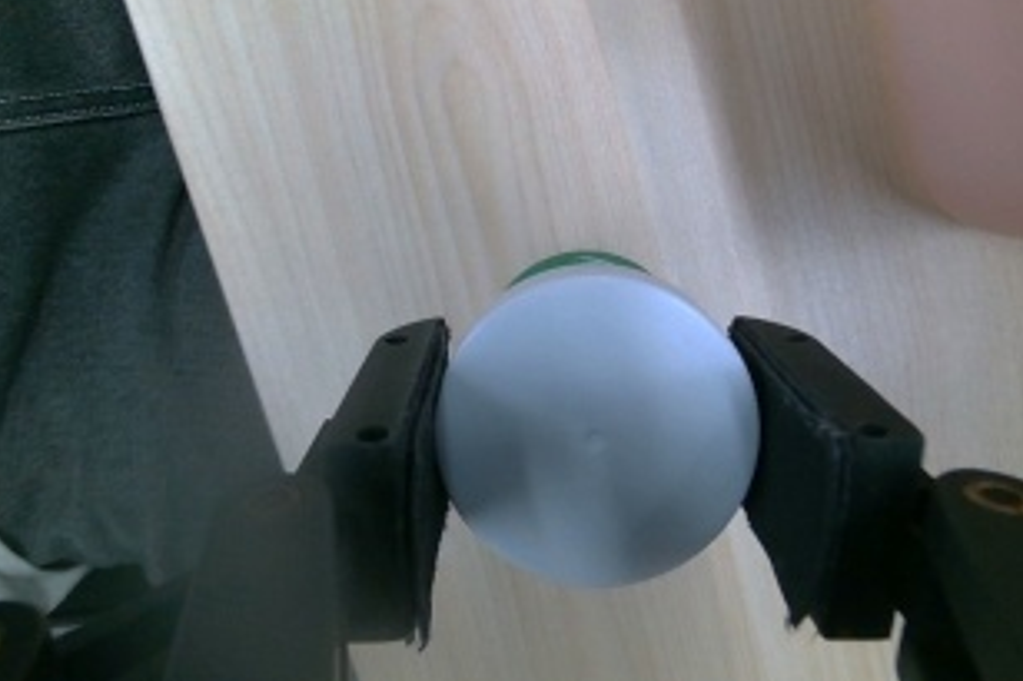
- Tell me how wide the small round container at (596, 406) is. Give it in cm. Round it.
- 4cm
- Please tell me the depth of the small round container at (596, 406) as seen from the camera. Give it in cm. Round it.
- 8cm
